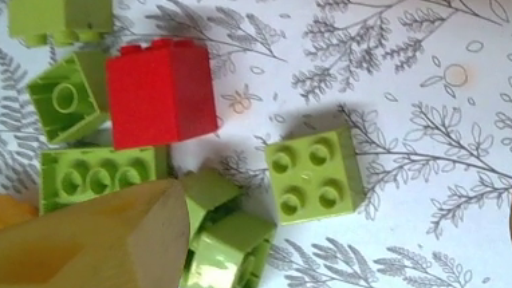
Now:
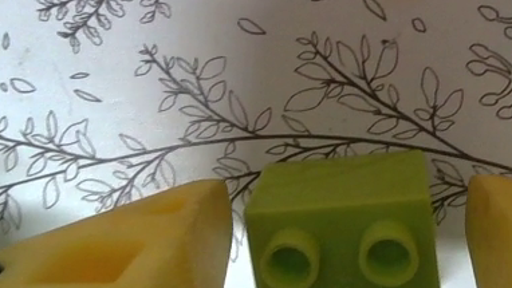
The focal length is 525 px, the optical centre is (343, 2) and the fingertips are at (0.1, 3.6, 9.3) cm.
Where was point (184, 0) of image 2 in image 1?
[360, 83]
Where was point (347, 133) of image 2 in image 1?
[434, 154]
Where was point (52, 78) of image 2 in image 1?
[294, 116]
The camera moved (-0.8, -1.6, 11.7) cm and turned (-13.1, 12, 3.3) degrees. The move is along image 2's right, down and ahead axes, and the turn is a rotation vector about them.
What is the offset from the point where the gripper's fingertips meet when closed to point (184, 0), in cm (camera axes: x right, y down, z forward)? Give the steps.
Match in image 1: (360, 83)
Lens distortion: small
Corrected for the turn = (360, 83) rotated by (13.1, -12, -3.3) degrees = (250, -36)
Parallax in x = 250 - 184 = 66 px
Pixels from centre = 250 - 343 = -93 px
Depth = (focal length · move right - pixels from centre · move ahead) / parallax = (525 · (-0.8) - (-93) · 11.7) / 66 = (-420 - (-1088.1)) / 66 = 668.1 / 66 = 10.1 cm
Right of the camera = (x - centre x) · depth / focal length = (184 - 343) · 10.1 / 525 = -3.1 cm
Down from the camera = (y - centre y) · depth / focal length = (0 - 2) · 10.1 / 525 = 0.0 cm
From the fingertips = (right, down, depth) - fingertips = (-3.1, 0.0, 10.1) - (0.1, 3.6, 9.3) = (-3.2, -3.6, 0.8) cm
Between the fingers? no
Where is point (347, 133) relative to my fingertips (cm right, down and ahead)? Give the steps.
Match in image 1: (434, 154)
Lens distortion: small
Corrected for the turn = (434, 154) rotated by (13.1, -12, -3.3) degrees = (326, 26)
Parallax in y = 26 - 133 = -107 px
Pixels from centre = 26 - 2 = 24 px
Depth = (focal length · move down - pixels from centre · move ahead) / parallax = (525 · (-1.6) - 24 · 11.7) / (-107) = (-840 - 280.8) / (-107) = -1120.8 / (-107) = 10.5 cm
Right of the camera = (x - centre x) · depth / focal length = (347 - 343) · 10.5 / 525 = 0.1 cm
Down from the camera = (y - centre y) · depth / focal length = (133 - 2) · 10.5 / 525 = 2.6 cm
From the fingertips = (right, down, depth) - fingertips = (0.1, 2.6, 10.5) - (0.1, 3.6, 9.3) = (0.0, -1.0, 1.2) cm
Between the fingers? maybe
